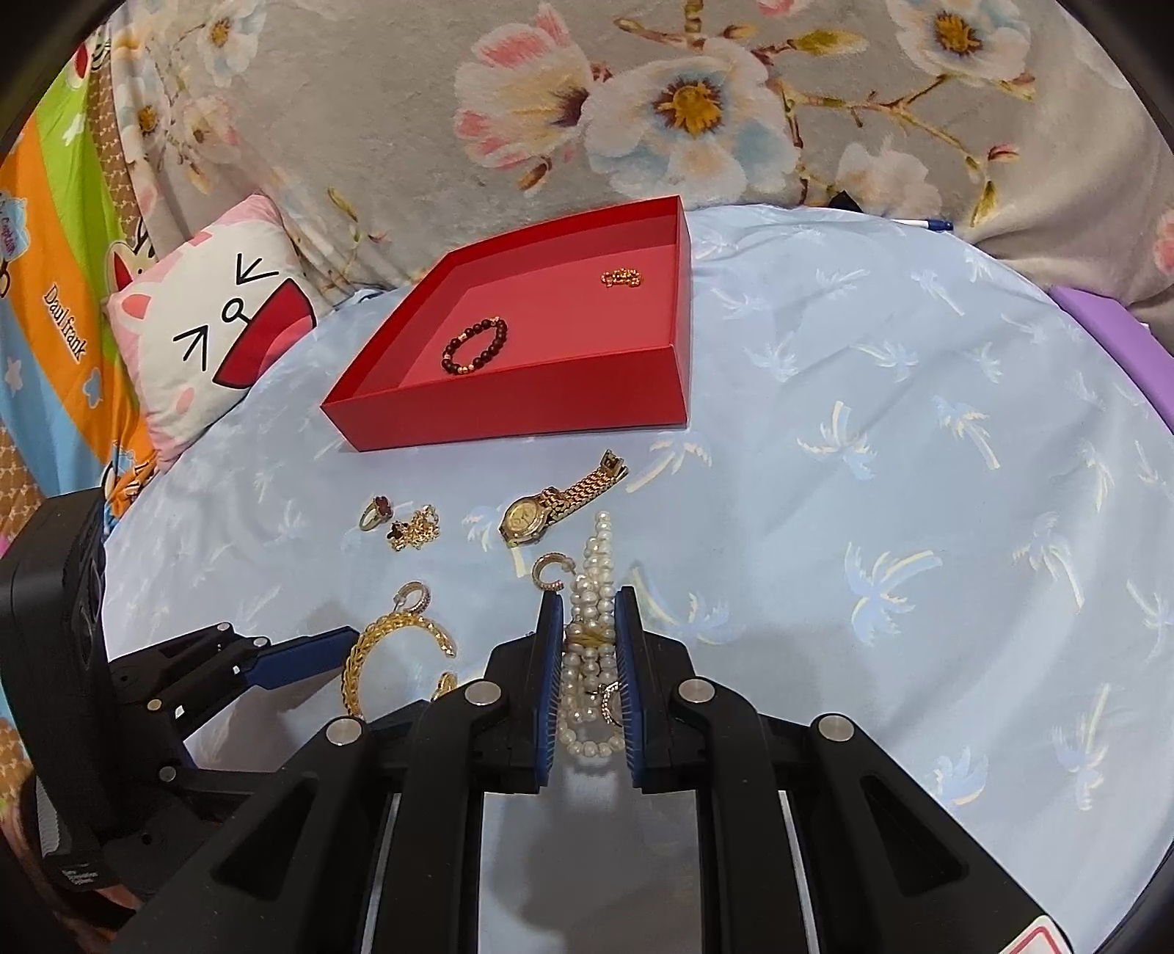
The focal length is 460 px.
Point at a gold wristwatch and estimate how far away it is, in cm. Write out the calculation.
Pixel: (527, 518)
Endpoints: (502, 536), (619, 458)
Size in pixels = sqrt((619 - 502)**2 + (536 - 458)**2) = 141 px
Physical size ~ 6.8 cm
Distance = focal length * physical size / size in pixels = 460 * 6.8 / 141 = 22.2 cm
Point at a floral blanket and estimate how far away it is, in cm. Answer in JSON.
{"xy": [401, 130], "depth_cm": 38.4}
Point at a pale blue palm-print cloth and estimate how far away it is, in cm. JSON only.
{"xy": [907, 518], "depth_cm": 16.4}
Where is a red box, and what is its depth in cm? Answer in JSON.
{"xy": [593, 356], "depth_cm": 20.8}
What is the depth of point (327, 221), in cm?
51.0
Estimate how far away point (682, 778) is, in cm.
6.2
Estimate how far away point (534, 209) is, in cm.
47.8
